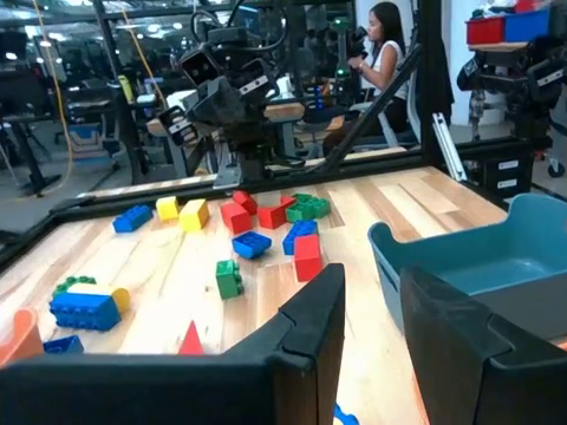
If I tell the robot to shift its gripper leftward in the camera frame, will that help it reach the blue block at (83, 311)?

yes

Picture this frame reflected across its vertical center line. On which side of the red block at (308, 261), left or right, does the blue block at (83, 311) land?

right

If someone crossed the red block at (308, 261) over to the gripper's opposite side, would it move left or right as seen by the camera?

right

